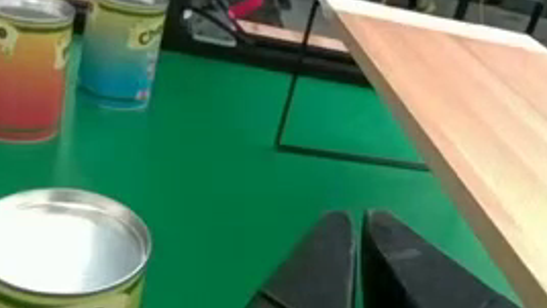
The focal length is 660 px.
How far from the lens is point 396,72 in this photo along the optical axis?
0.41 metres

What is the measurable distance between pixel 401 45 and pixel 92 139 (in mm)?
278

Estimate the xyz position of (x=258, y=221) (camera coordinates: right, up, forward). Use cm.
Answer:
(-1.1, -5.1, 51.9)

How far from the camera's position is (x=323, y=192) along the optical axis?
0.58 metres

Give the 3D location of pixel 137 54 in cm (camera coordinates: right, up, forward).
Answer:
(-12.4, 9.3, 62.0)

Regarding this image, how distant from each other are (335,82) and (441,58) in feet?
1.30

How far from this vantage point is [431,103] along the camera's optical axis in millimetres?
374

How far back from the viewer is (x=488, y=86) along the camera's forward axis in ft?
1.39

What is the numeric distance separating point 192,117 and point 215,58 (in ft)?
0.57

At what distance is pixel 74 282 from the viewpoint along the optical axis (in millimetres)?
239

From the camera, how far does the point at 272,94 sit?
0.76 meters

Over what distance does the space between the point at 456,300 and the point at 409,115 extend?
0.29m

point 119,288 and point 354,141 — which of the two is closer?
point 119,288

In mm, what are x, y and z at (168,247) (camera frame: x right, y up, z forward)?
(-72, -64, 468)

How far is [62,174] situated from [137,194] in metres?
0.06

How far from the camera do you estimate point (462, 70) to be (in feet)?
1.46

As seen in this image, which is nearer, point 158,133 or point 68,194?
point 68,194

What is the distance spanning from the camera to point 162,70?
747mm

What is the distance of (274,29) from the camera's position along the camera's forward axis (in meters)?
0.89

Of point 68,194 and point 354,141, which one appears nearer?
point 68,194

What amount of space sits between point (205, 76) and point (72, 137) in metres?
0.22
